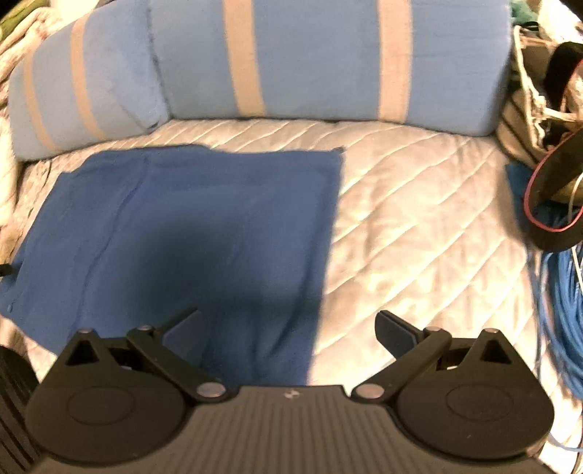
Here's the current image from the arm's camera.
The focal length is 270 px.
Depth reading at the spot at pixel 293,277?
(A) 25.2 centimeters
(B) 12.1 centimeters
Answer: A
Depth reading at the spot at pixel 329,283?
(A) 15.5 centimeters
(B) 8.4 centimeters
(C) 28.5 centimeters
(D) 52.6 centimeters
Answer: C
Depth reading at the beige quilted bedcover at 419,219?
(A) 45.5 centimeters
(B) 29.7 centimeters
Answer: B
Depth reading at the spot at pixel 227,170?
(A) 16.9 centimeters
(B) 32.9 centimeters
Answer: B
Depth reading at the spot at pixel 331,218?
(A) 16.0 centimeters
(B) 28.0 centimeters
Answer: B
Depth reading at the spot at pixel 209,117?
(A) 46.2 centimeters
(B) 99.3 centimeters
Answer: A
